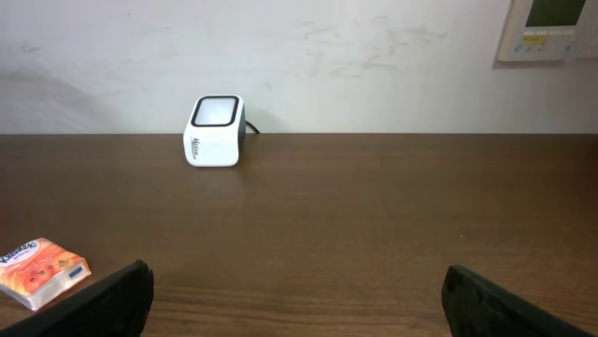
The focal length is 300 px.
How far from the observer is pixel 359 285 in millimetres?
296

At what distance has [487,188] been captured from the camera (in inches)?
17.22

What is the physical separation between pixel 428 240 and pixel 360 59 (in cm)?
35.1

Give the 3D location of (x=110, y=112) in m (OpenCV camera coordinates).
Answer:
(-0.390, -0.115, 0.633)

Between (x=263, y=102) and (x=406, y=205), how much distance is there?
13.48 inches

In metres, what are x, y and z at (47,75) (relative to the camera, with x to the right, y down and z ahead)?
(-0.498, -0.184, 0.600)

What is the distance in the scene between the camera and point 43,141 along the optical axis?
2.034 feet

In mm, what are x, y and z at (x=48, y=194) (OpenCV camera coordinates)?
(-371, 40, 448)

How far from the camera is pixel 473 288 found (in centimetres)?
7.9

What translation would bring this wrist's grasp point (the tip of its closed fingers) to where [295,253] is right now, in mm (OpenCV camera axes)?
(0, 60, 239)

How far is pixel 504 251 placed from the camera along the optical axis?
329 millimetres

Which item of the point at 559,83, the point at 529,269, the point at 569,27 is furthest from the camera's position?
the point at 559,83

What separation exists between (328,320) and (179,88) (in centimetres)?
51.4

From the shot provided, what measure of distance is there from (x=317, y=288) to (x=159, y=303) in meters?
0.149

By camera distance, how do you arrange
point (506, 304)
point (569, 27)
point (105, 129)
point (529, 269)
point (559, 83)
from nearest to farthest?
1. point (506, 304)
2. point (529, 269)
3. point (569, 27)
4. point (559, 83)
5. point (105, 129)

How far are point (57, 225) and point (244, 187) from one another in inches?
9.59

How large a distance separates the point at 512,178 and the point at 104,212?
593 mm

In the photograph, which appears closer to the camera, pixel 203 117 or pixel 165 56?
pixel 203 117

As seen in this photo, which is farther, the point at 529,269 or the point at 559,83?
the point at 559,83

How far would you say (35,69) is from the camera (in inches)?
23.48

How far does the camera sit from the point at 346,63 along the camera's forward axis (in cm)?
55.9

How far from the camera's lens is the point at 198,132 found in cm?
48.7

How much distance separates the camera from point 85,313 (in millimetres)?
66

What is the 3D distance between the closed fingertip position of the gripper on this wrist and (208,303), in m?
0.223

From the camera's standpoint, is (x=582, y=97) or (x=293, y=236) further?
(x=582, y=97)

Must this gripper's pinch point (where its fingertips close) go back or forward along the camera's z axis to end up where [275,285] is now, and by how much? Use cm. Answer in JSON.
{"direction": "forward", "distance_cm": 20.3}

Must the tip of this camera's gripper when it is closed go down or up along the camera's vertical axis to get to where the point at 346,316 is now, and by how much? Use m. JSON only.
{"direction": "down", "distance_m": 0.097}
